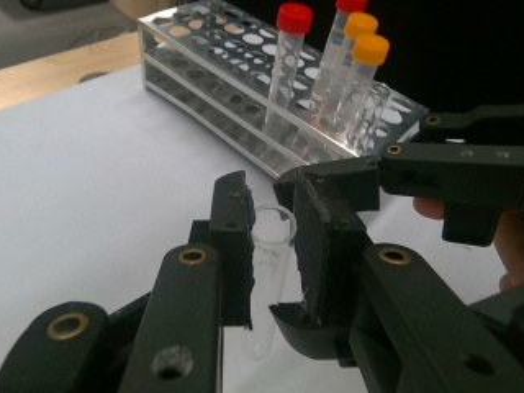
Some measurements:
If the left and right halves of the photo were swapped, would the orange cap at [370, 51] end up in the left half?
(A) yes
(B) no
A
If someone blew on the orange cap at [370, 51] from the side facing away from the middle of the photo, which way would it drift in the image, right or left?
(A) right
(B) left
B
